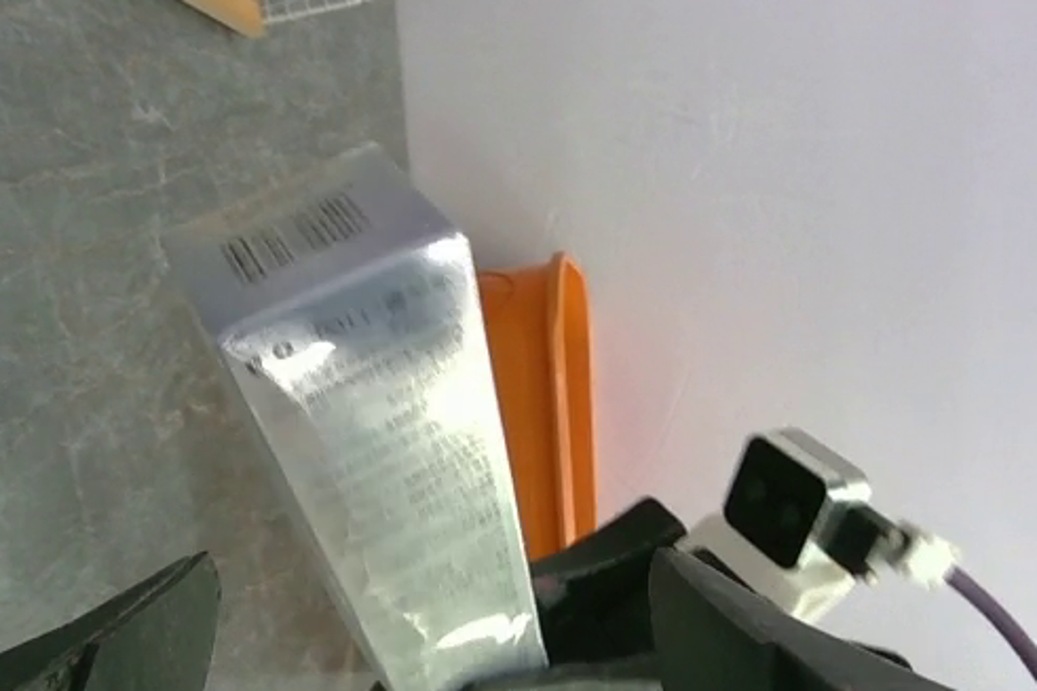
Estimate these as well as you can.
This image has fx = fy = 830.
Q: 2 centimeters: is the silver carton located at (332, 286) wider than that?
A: Yes.
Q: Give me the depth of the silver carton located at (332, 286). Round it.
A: That's 13 centimeters.
